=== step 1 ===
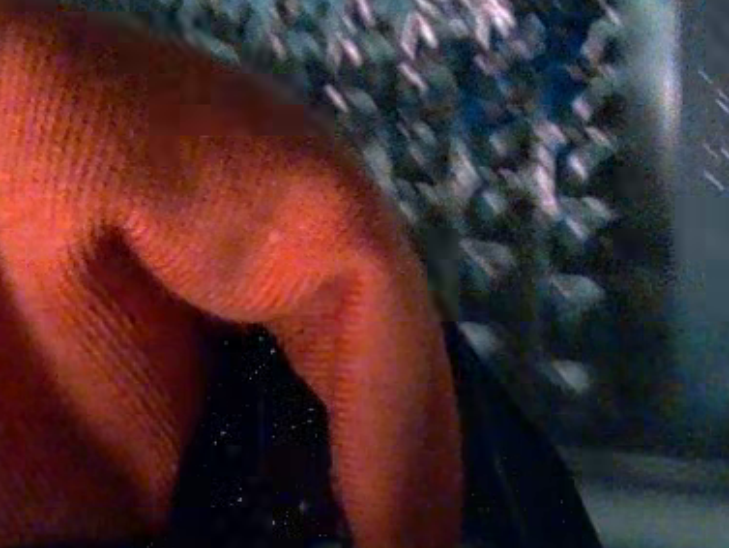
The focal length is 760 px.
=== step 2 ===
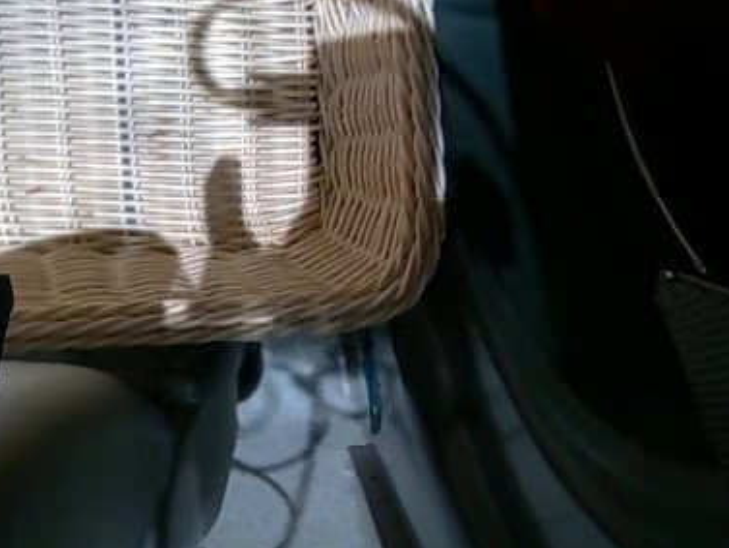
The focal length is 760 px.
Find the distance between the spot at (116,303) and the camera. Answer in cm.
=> About 26.5 cm.
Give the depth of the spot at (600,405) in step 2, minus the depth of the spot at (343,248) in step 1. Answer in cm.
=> 18.3 cm.
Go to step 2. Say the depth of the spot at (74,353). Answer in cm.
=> About 25.7 cm.
